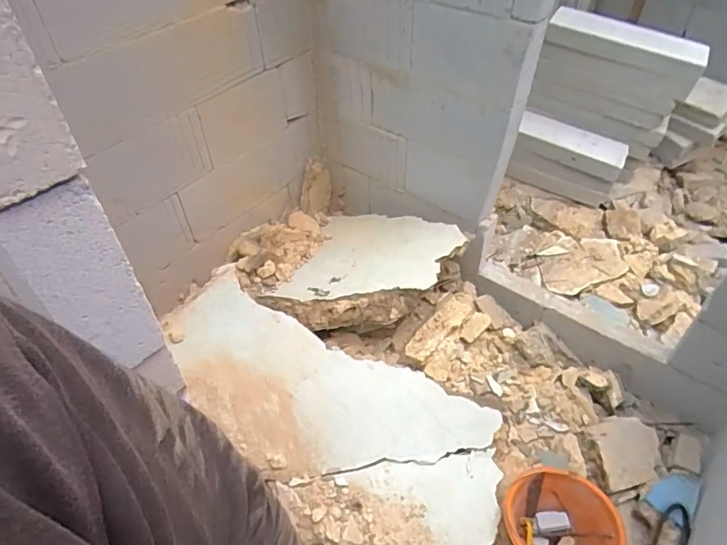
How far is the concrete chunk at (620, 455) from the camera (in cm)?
131.6
